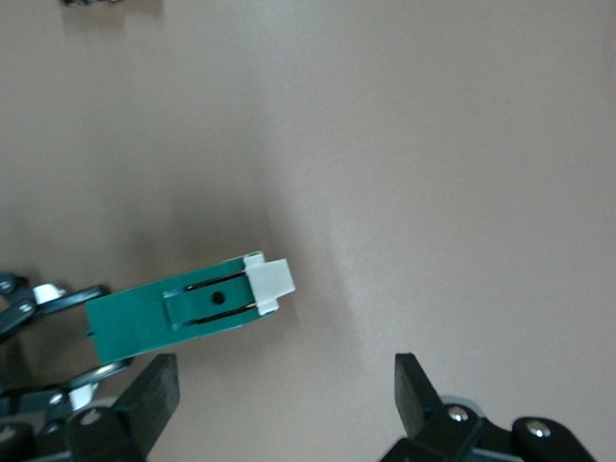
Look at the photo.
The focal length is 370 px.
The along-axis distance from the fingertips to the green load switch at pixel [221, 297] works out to 7.6 cm.
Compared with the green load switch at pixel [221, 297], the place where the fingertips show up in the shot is lower.
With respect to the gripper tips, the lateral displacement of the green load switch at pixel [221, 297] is 4.5 cm left.
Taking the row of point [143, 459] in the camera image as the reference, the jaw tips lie above it.
